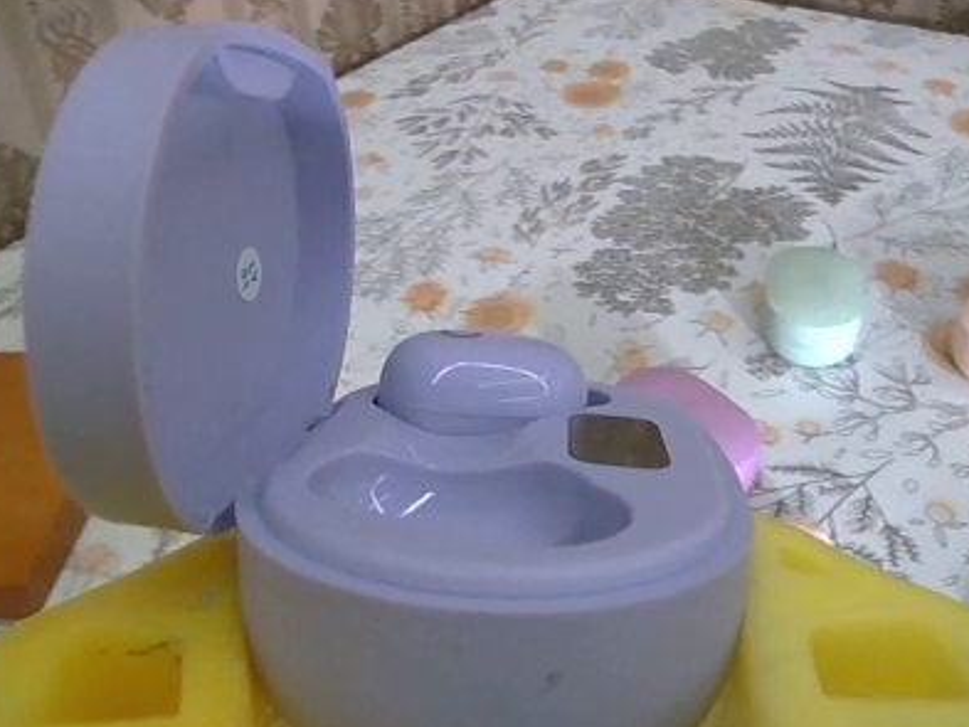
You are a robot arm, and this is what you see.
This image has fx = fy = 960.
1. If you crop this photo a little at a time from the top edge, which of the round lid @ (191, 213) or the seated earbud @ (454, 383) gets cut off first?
The round lid
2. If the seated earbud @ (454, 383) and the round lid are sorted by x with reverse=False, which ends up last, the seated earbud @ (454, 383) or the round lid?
The seated earbud
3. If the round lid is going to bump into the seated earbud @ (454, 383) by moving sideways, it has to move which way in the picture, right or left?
Right
